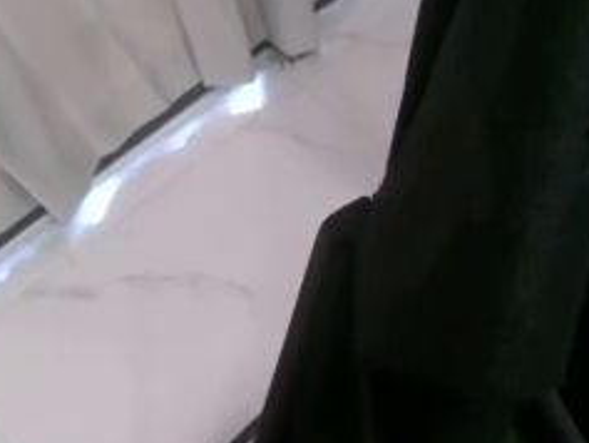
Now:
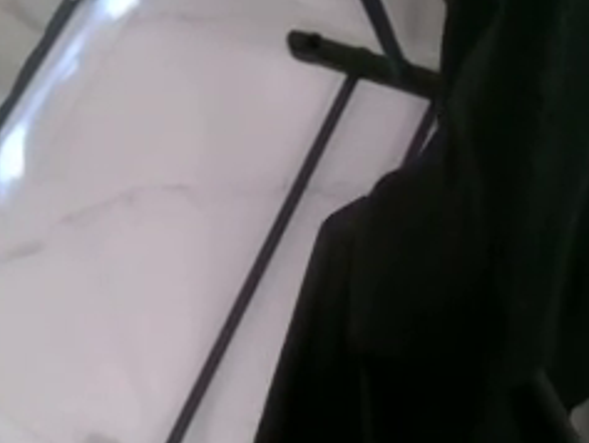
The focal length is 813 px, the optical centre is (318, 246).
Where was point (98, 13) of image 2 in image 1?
[222, 106]
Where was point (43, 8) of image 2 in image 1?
[177, 85]
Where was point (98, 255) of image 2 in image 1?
[144, 322]
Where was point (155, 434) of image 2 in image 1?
out of view
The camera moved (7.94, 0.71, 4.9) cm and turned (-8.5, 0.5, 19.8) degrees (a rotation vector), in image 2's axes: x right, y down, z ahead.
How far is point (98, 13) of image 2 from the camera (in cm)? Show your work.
Same point in image 1: (222, 106)
Lens distortion: small
With the camera's turn undone = (222, 106) rotated by (8.5, -0.5, -19.8) degrees = (147, 24)
Disparity in x = 147 - 98 = 49 px
Pixels from centre = 147 - 318 = -171 px
Depth = (focal length × move right - pixels from centre × move ahead) / disparity = (813 × 7.94 - (-171) × 4.9) / 49 = (6455.22 - (-837.9)) / 49 = 7293.12 / 49 = 148.8 cm
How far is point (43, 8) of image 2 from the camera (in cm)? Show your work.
Same point in image 1: (177, 85)
Lens distortion: small
With the camera's turn undone = (177, 85) rotated by (8.5, -0.5, -19.8) degrees = (95, 19)
Disparity in x = 95 - 43 = 52 px
Pixels from centre = 95 - 318 = -223 px
Depth = (focal length × move right - pixels from centre × move ahead) / disparity = (813 × 7.94 - (-223) × 4.9) / 52 = (6455.22 - (-1092.7)) / 52 = 7547.92 / 52 = 145.2 cm
